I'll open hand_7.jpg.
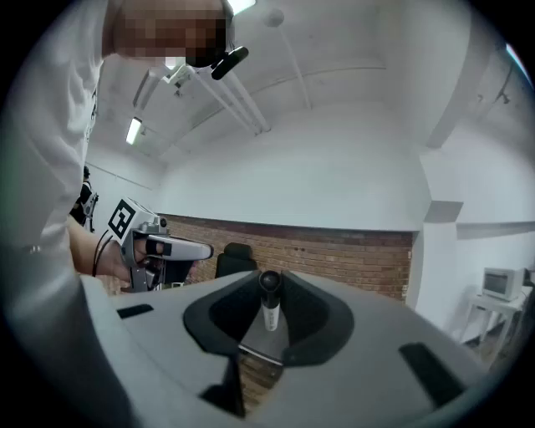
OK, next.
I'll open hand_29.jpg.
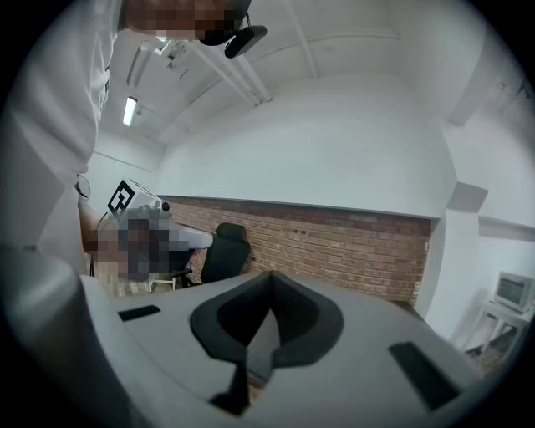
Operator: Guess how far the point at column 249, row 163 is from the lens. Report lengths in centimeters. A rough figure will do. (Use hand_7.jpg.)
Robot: Roughly 170 cm.
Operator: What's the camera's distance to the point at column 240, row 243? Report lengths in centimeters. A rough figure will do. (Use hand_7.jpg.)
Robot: Roughly 152 cm.
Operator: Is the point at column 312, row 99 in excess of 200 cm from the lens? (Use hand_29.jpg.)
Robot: No.
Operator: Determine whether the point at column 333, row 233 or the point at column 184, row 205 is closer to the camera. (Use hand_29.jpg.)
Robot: The point at column 333, row 233.
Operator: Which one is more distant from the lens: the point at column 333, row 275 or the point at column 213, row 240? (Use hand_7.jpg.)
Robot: The point at column 213, row 240.
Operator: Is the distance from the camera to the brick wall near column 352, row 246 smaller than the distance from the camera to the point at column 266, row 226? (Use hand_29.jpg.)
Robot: Yes.
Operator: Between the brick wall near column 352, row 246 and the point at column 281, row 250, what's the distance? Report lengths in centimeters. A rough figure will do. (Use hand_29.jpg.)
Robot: Roughly 60 cm.
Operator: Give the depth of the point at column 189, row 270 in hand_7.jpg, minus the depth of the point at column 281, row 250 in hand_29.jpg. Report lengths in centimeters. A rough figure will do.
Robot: -91 cm.
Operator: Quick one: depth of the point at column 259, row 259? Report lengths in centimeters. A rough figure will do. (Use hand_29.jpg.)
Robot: Roughly 122 cm.
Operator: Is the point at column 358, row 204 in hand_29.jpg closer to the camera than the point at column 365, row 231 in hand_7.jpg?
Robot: Yes.
